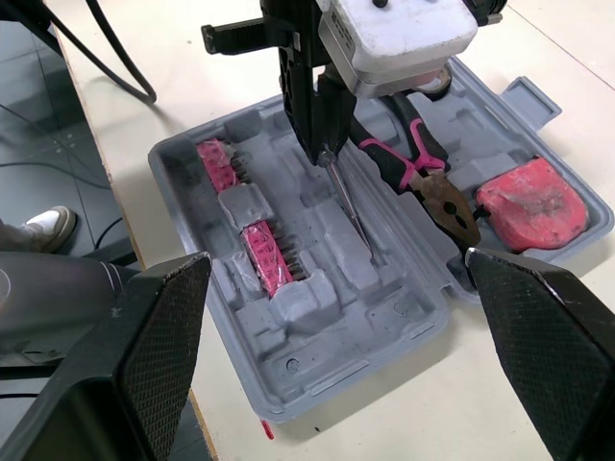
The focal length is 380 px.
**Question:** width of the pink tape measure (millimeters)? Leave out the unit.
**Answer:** 59

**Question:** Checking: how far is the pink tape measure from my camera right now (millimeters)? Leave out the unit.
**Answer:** 235

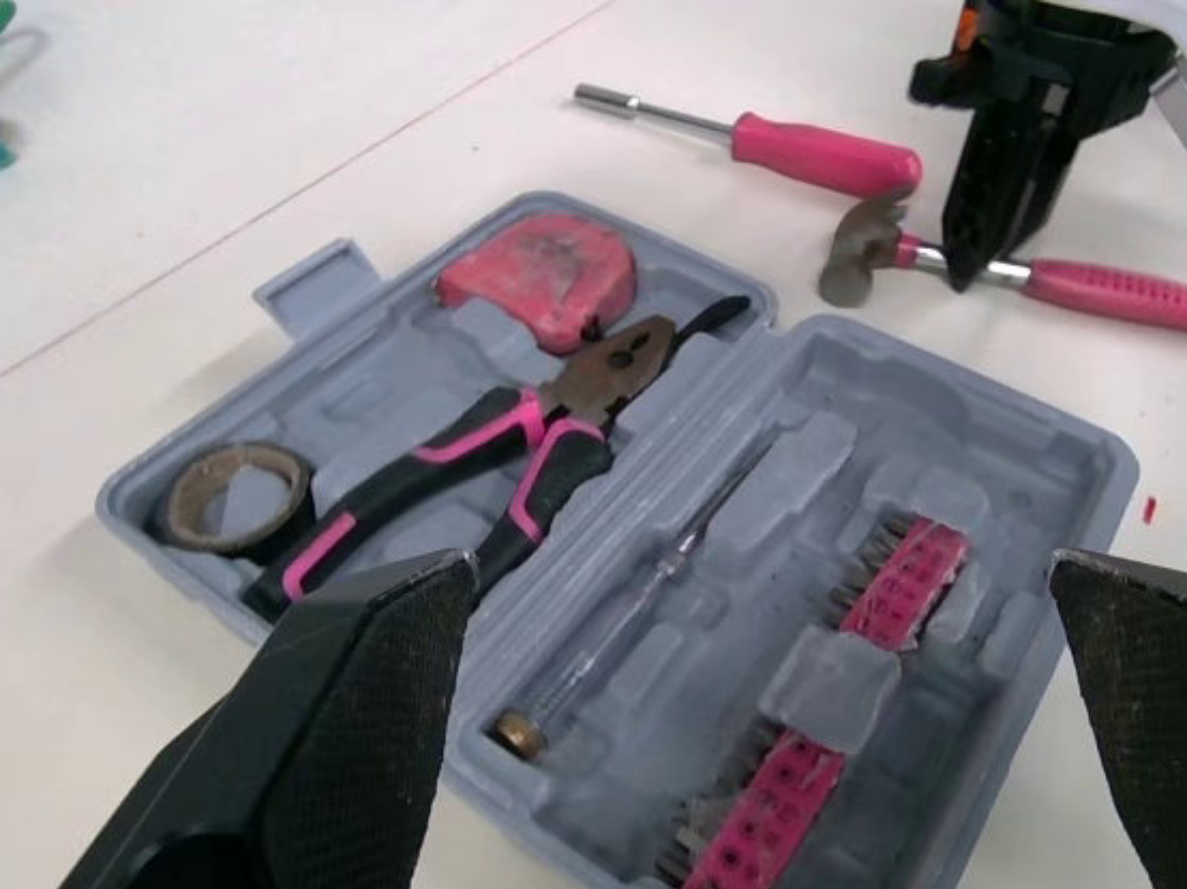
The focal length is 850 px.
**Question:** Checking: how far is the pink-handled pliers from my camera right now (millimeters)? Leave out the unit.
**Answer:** 261

